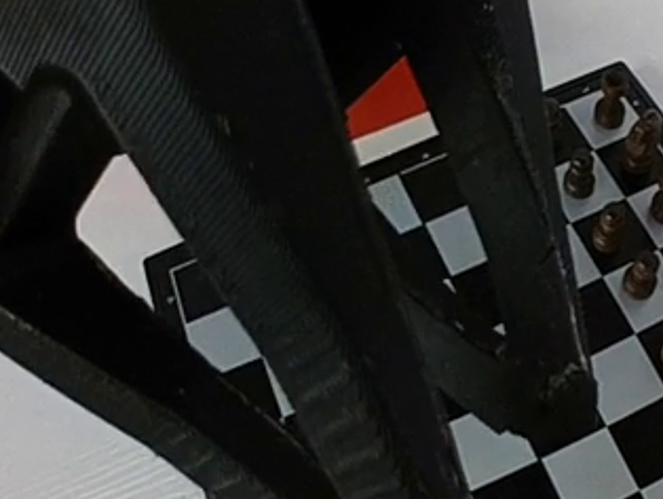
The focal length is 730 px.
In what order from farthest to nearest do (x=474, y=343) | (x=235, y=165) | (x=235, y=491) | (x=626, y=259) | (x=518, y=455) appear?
(x=626, y=259), (x=518, y=455), (x=474, y=343), (x=235, y=491), (x=235, y=165)

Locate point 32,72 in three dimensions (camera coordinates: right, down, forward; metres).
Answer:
(-0.025, -0.014, 0.056)

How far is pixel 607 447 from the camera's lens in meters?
0.285

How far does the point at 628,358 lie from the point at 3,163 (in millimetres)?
285

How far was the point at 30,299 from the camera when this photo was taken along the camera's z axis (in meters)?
0.081

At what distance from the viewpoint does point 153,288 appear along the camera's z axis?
36.9 cm

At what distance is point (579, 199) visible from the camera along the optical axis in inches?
13.37

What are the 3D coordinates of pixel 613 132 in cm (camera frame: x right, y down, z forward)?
(14.5, -6.0, 35.2)

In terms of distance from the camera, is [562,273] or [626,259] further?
[626,259]

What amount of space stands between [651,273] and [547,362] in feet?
0.724

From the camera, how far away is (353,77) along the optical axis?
0.359 feet

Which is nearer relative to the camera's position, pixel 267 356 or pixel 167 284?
pixel 267 356

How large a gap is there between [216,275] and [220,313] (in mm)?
298

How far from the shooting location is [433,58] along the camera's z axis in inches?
3.85

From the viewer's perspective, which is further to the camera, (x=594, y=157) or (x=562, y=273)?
(x=594, y=157)

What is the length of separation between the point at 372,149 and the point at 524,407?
0.303 meters

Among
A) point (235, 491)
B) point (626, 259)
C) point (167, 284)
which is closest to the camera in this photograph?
point (235, 491)

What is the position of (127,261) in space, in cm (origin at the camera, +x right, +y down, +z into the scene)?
(-11.5, 0.7, 39.9)

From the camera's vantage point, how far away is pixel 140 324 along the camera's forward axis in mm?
85

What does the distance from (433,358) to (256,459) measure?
0.041m

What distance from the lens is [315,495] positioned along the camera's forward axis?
7.7 cm

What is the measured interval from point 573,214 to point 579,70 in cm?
10.5

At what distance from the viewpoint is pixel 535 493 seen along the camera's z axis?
28.4cm
